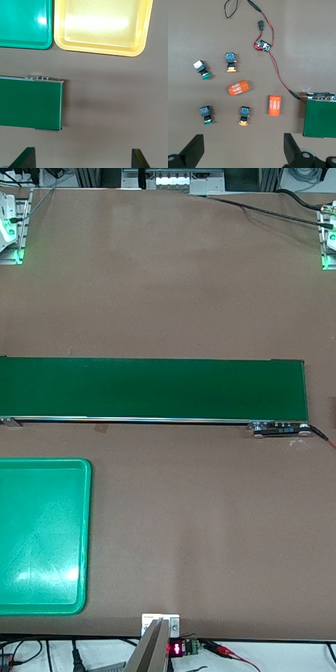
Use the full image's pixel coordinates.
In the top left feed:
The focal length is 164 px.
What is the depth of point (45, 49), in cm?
50.4
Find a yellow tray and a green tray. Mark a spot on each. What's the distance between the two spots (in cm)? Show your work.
Yellow tray: at (103, 49), depth ≈ 48.2 cm
Green tray: at (6, 43), depth ≈ 47.9 cm
Offset across the image ≈ 28.6 cm
Depth offset = 48.2 - 47.9 = 0.3 cm
Straight-line distance = √(offset across the image² + depth offset²) = √(28.6² + 0.3²) = 28.6 cm
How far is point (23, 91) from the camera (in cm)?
46.8
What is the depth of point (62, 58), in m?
0.511
